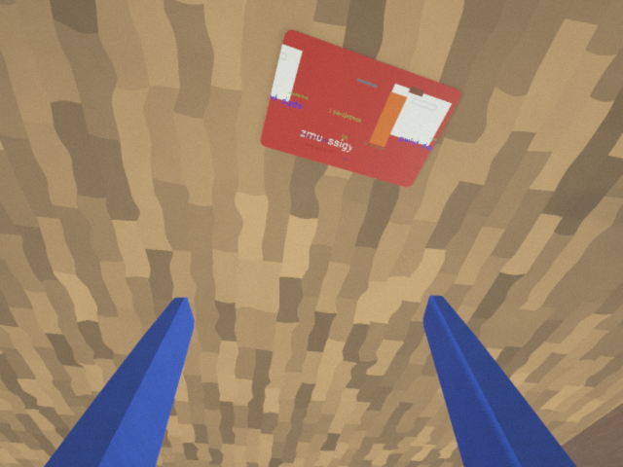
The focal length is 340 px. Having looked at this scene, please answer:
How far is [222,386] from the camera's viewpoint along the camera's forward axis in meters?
0.316

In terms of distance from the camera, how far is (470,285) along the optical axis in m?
0.237

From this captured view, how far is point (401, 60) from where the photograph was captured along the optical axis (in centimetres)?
14.9

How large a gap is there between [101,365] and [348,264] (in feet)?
0.783

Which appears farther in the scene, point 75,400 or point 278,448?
point 278,448

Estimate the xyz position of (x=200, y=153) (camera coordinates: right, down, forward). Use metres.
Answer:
(-0.058, -0.042, 0.175)

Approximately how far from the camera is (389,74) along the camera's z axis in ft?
0.499

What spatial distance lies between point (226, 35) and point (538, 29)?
133 millimetres

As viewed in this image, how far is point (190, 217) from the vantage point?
19.9 centimetres

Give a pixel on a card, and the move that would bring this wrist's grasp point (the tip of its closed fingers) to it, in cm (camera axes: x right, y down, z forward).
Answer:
(353, 111), offset (2.1, -8.2, 5.7)

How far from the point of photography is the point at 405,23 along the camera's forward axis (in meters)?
0.141

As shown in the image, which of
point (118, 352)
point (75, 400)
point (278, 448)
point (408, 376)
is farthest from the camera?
point (278, 448)

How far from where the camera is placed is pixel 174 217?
0.199 meters

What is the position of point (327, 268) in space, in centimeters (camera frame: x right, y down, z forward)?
(1.1, 2.3, 22.5)

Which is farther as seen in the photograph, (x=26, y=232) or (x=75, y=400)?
(x=75, y=400)

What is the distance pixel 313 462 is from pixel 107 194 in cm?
41.6

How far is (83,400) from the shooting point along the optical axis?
329 millimetres

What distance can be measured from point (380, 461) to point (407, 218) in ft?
1.251
